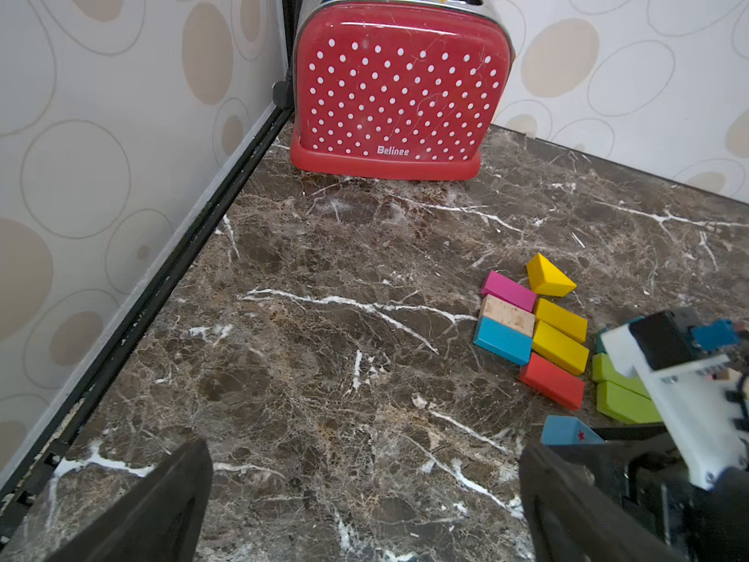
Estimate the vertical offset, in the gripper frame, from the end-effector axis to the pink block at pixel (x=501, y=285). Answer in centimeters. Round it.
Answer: down 9 cm
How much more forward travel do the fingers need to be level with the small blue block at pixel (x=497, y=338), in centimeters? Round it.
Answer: 23 cm
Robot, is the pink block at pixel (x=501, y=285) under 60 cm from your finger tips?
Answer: yes
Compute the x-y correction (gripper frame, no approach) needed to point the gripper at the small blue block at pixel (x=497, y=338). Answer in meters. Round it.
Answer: right 0.16 m, down 0.13 m
